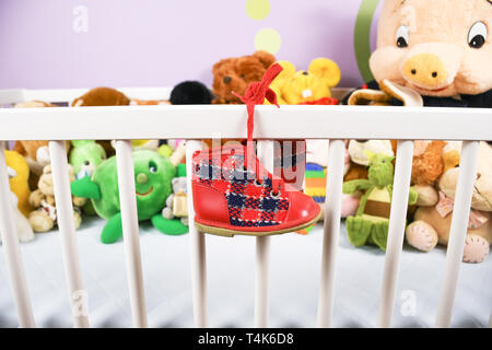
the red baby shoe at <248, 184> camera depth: 51.7 centimetres
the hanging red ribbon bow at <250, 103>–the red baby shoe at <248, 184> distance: 8.7 centimetres
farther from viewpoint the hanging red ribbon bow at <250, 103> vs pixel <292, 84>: pixel <292, 84>
